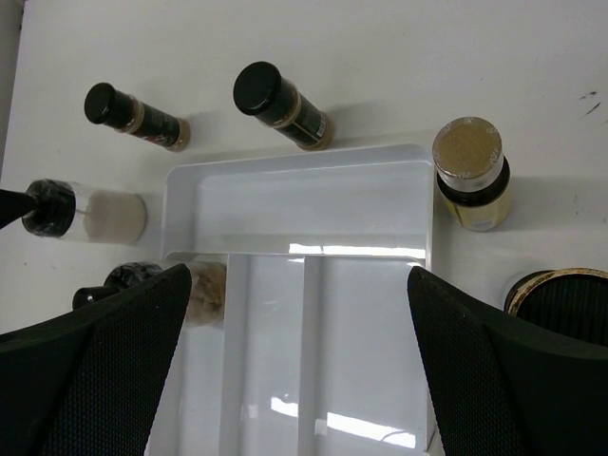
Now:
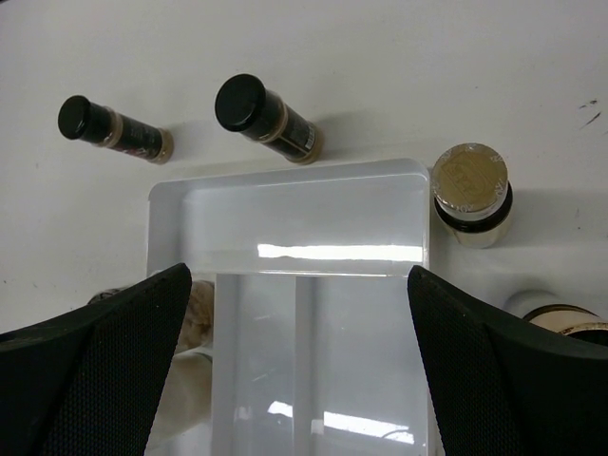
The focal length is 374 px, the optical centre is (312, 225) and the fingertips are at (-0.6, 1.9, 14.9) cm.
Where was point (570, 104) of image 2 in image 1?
[570, 96]
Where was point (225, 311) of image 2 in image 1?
[236, 291]
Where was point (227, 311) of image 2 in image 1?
[238, 291]
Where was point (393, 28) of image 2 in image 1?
[403, 23]
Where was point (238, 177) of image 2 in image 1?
[251, 162]
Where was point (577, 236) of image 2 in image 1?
[575, 220]
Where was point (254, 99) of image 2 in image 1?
[271, 84]
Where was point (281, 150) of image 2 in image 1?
[293, 137]
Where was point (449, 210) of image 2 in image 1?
[449, 180]
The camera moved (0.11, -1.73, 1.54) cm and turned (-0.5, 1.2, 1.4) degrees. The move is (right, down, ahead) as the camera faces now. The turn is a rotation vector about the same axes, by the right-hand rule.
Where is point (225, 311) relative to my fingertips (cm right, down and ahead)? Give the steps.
Same point in image 1: (236, 291)
Lens distortion: small
With the camera's turn undone = (236, 291) rotated by (0.5, -1.2, -1.4) degrees = (230, 290)
Disparity in y = 290 - 311 = -21 px
Pixels from centre = 290 - 225 = 65 px
Depth = (focal length * move down - pixels from centre * move ahead) / disparity = (374 * (-1.73) - 65 * 1.54) / (-21) = (-647.02 - 100.1) / (-21) = -747.12 / (-21) = 35.6 cm
Right of the camera = (x - centre x) * depth / focal length = (225 - 312) * 35.6 / 374 = -8.3 cm
Down from the camera = (y - centre y) * depth / focal length = (311 - 225) * 35.6 / 374 = 8.2 cm
From the fingertips = (right, down, depth) - fingertips = (-8.3, 8.2, 35.6) - (-0.6, 1.9, 14.9) = (-7.7, 6.3, 20.7) cm
If I closed now, would that point be between the fingertips? no
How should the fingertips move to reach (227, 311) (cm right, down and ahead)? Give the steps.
Same point in image 1: (238, 291)
Lens distortion: small
With the camera's turn undone = (238, 291) rotated by (0.5, -1.2, -1.4) degrees = (232, 290)
Disparity in y = 290 - 311 = -21 px
Pixels from centre = 290 - 225 = 65 px
Depth = (focal length * move down - pixels from centre * move ahead) / disparity = (374 * (-1.73) - 65 * 1.54) / (-21) = (-647.02 - 100.1) / (-21) = -747.12 / (-21) = 35.6 cm
Right of the camera = (x - centre x) * depth / focal length = (227 - 312) * 35.6 / 374 = -8.1 cm
Down from the camera = (y - centre y) * depth / focal length = (311 - 225) * 35.6 / 374 = 8.2 cm
From the fingertips = (right, down, depth) - fingertips = (-8.1, 8.2, 35.6) - (-0.6, 1.9, 14.9) = (-7.5, 6.3, 20.7) cm
If I closed now, would that point be between the fingertips? no
